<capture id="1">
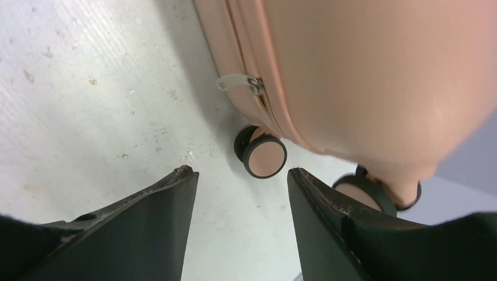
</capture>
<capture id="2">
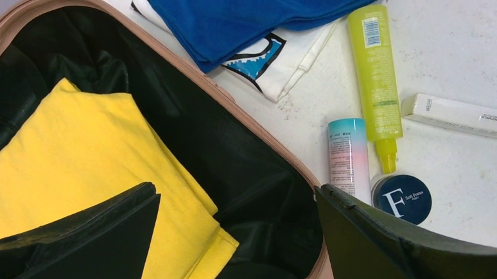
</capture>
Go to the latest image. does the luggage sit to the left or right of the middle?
left
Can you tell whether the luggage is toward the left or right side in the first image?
right
